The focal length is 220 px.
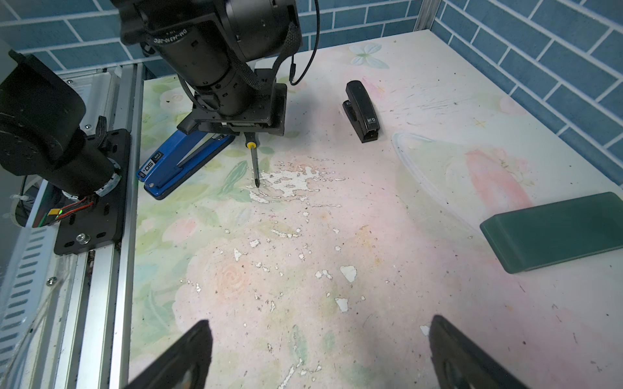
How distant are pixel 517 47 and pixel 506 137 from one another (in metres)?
0.22

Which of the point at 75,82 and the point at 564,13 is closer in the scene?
the point at 564,13

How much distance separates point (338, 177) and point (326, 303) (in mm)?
174

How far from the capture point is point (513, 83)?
48.1 cm

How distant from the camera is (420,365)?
0.23m

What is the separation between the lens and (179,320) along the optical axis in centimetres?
24.6

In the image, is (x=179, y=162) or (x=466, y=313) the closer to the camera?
(x=466, y=313)

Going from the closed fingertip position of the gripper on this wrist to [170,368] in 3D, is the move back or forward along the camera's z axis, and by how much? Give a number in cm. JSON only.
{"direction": "back", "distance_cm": 2.6}

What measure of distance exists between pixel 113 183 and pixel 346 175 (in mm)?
341

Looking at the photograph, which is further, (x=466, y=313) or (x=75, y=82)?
(x=75, y=82)

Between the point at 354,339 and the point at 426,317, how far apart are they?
0.283 ft

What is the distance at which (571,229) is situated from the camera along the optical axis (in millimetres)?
281

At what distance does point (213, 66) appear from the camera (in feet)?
0.69

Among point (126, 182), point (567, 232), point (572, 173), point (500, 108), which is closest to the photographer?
point (567, 232)

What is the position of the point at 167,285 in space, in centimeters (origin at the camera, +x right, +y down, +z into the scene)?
(-18.0, 9.4, 26.4)

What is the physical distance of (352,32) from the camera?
1.910 feet

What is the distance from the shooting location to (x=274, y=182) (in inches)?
13.40

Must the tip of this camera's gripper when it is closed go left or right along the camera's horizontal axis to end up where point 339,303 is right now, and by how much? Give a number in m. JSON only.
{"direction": "right", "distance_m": 0.029}

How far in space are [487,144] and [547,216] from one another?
153 mm

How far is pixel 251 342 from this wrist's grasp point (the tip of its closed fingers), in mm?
183

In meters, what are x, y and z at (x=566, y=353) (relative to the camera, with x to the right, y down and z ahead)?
(0.271, 0.153, 0.236)

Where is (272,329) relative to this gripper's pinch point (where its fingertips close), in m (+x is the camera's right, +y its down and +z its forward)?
(-0.048, 0.082, 0.149)

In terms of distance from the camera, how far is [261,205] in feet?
1.05

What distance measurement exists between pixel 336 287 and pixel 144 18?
0.974 ft

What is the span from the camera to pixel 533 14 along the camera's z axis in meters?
0.42

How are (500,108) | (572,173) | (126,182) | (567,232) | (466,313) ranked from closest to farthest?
(466,313), (567,232), (126,182), (572,173), (500,108)

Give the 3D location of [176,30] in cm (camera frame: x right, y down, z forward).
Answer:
(-11.4, -13.1, 17.9)
